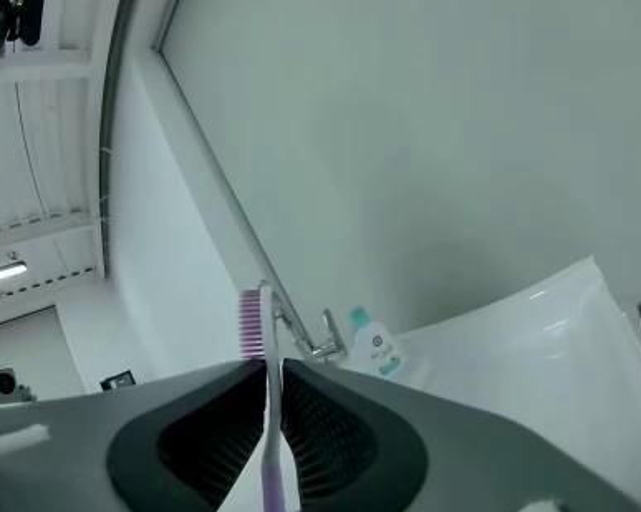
In this photo, does the spot at pixel (136, 335) lie less than 7.4 feet from the point the shot was taken from? Answer: nope
hey which is further back, the spot at pixel (184, 153) or the spot at pixel (77, 302) Answer: the spot at pixel (77, 302)
i need the depth for the spot at pixel (86, 348)
Answer in feet. Answer: 9.3 feet
